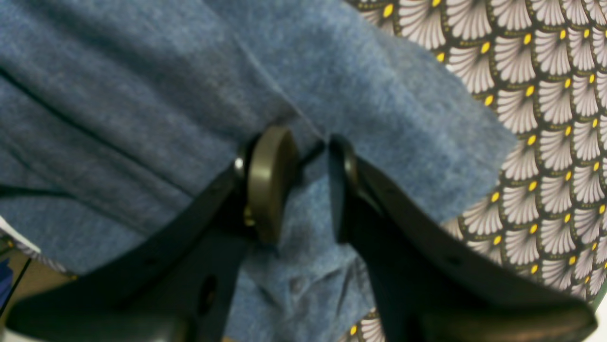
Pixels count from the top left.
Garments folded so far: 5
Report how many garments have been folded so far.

5 garments

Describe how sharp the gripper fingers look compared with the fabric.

The gripper fingers look blurry, while the fabric is in sharper focus.

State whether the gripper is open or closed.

The gripper is partly open, with a gap between its two finger tips.

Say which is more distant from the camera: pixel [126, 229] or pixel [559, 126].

pixel [559, 126]

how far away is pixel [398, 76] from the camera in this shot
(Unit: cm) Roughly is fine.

10

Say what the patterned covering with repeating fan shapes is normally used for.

A patterned covering like this is normally used to protect or decorate a surface.

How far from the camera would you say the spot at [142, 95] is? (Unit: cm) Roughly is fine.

11

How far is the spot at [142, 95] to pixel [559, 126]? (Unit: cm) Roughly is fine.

23

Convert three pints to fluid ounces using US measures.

Three US pints equal 48 US fluid ounces.

